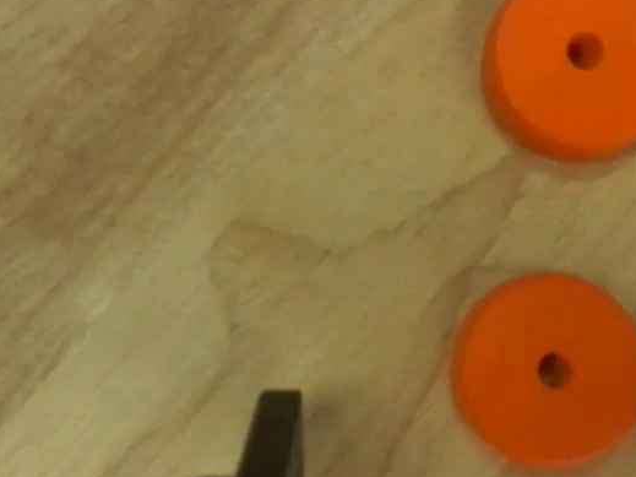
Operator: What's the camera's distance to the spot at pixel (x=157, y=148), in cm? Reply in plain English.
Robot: In camera coordinates, the spot at pixel (x=157, y=148) has a depth of 17.5 cm.
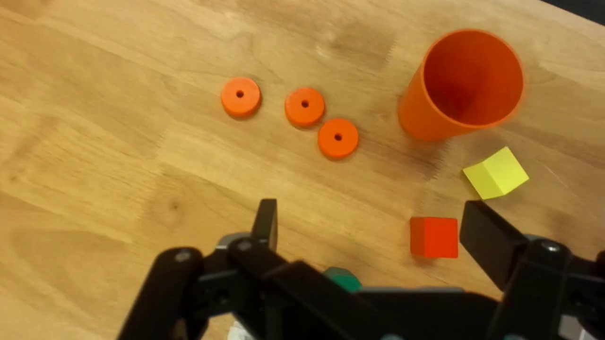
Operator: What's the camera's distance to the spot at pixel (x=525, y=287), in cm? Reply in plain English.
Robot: In camera coordinates, the spot at pixel (x=525, y=287) has a depth of 8.9 cm.
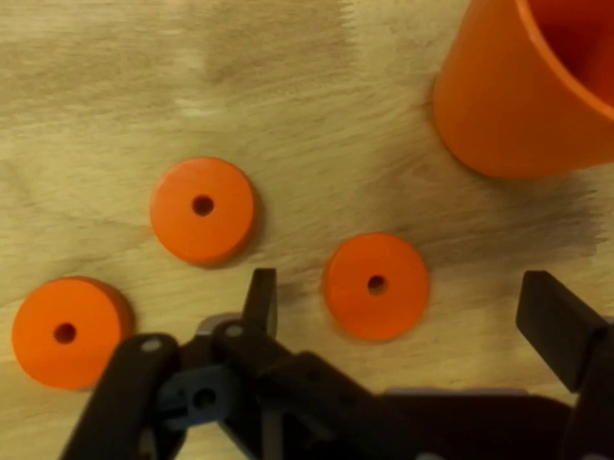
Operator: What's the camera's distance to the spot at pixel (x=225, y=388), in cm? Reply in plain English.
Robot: In camera coordinates, the spot at pixel (x=225, y=388) has a depth of 11.5 cm.
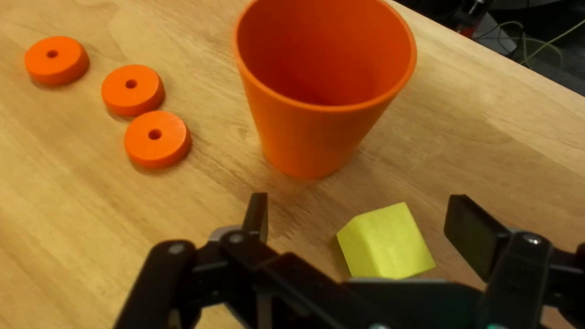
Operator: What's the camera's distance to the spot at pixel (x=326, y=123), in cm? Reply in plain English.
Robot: In camera coordinates, the spot at pixel (x=326, y=123) has a depth of 13.2 cm.
